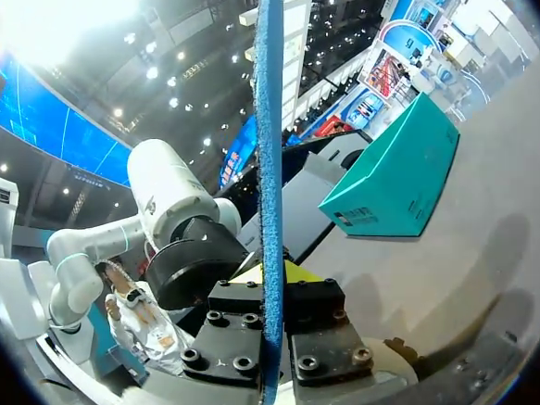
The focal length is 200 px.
- Checking: how far is the surface at (348,132) from the surface at (142,55)?
A. 531 cm
B. 161 cm
C. 356 cm
D. 239 cm
- A.
- Find the depth of the surface at (142,55).
A. 538 cm
B. 317 cm
- B.
- Which one is closer up, the surface at (242,192) or the surface at (321,98)?
A. the surface at (242,192)
B. the surface at (321,98)
- A.
- Measure the straight-line distance from the surface at (181,105) to the surface at (242,192).
A. 425 cm
B. 646 cm
- A.
- I want to know how far the surface at (370,277) is from the camera.
A. 31 cm
B. 66 cm
C. 45 cm
- A.
- What's the length of the vector from the surface at (370,277) to the surface at (343,266)?
A. 15 cm
B. 10 cm
C. 24 cm
D. 6 cm
- A.
